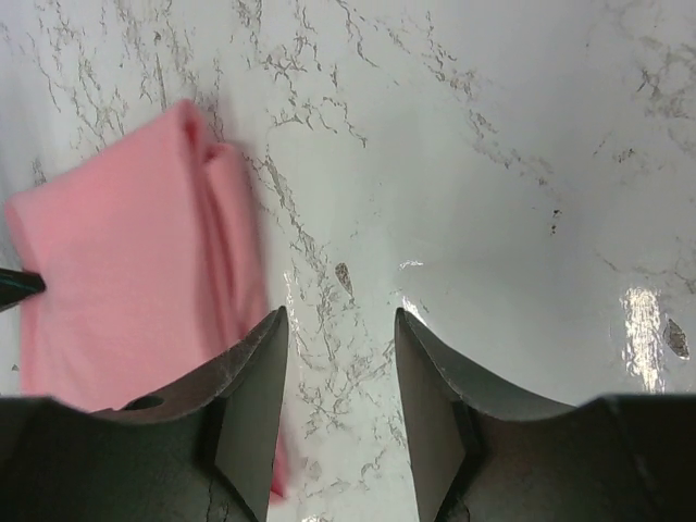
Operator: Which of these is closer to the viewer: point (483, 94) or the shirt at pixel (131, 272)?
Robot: I'd say point (483, 94).
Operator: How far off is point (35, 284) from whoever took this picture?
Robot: That's 31 centimeters.
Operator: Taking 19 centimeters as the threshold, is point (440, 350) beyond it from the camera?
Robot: No
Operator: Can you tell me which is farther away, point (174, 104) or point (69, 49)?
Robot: The more distant is point (69, 49).
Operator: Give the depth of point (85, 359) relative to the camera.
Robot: It's about 30 centimeters away.
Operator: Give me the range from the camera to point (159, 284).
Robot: Around 25 centimeters.
